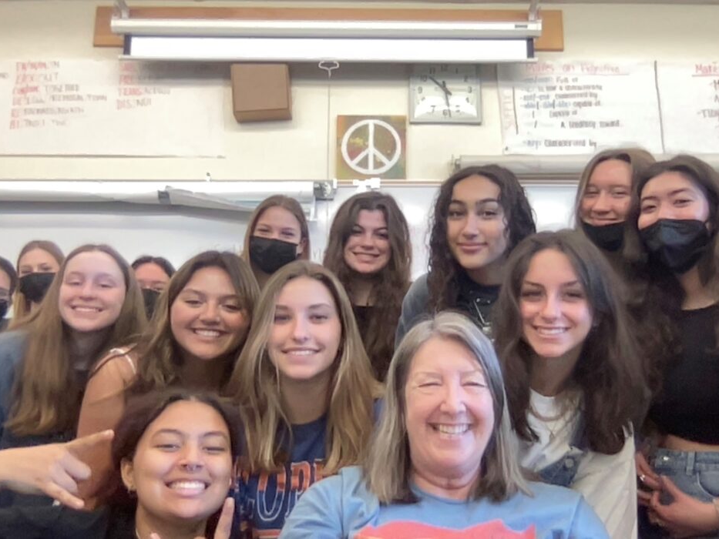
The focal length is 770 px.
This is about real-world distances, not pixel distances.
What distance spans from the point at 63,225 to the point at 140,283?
0.83 metres

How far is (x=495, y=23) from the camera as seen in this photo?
3348 millimetres

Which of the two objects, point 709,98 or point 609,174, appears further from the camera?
point 709,98

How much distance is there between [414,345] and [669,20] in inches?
110

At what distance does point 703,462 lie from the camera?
5.63ft

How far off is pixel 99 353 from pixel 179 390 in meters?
0.51

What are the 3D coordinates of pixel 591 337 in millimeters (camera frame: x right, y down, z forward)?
(538, 158, 1759)

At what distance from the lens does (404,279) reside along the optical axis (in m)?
2.46

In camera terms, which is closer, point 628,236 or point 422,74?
point 628,236

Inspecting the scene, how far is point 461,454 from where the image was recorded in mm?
1476

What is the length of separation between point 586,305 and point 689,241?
36 centimetres

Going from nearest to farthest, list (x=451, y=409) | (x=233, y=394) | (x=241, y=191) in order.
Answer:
(x=451, y=409) < (x=233, y=394) < (x=241, y=191)

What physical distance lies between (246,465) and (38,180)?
2.20 meters

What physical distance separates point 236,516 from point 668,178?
1.32m

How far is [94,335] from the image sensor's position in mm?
2140

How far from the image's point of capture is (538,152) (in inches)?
136

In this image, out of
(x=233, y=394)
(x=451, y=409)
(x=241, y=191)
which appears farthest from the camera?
(x=241, y=191)

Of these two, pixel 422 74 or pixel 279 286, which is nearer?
pixel 279 286

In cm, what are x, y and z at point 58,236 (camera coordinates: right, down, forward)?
(-130, -15, 339)

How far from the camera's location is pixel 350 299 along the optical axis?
2.41 meters

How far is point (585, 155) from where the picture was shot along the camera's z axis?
11.1 ft

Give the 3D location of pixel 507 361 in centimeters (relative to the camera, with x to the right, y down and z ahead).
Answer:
(34, 21, 173)

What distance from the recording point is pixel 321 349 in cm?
183
